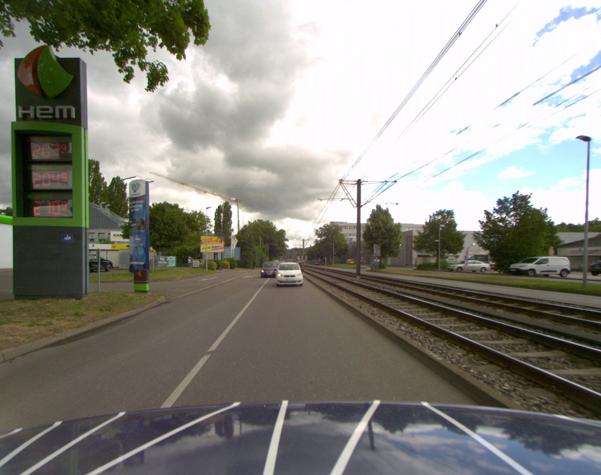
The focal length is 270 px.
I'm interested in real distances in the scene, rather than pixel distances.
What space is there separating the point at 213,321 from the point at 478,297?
34.2 feet

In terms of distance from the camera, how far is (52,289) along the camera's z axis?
7704mm

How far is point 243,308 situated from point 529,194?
3056 cm

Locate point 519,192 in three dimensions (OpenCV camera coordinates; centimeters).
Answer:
(2143, -418, 2858)

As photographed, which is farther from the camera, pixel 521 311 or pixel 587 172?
pixel 587 172

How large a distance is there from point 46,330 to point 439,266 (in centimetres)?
4424

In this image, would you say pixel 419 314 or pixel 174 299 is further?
pixel 174 299

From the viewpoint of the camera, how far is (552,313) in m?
8.29

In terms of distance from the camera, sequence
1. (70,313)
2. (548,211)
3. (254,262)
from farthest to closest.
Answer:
(254,262)
(548,211)
(70,313)

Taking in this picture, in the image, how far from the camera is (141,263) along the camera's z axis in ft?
65.6

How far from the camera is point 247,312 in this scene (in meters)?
8.75

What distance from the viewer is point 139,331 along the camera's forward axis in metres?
6.39

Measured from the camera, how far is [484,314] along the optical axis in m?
7.67

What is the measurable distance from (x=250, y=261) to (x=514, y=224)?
1659 inches

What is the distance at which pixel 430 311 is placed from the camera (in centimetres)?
814

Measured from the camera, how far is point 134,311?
326 inches

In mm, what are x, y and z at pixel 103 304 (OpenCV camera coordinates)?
(-6154, 2081, 7937)

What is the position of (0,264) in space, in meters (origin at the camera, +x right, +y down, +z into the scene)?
(-22.81, 2.04, 19.23)

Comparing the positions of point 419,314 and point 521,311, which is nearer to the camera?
point 419,314

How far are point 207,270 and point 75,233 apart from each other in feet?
85.3

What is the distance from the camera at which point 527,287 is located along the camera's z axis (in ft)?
59.1

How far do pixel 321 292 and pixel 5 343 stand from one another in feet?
36.9

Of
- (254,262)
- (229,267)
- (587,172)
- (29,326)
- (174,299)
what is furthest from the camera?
(254,262)
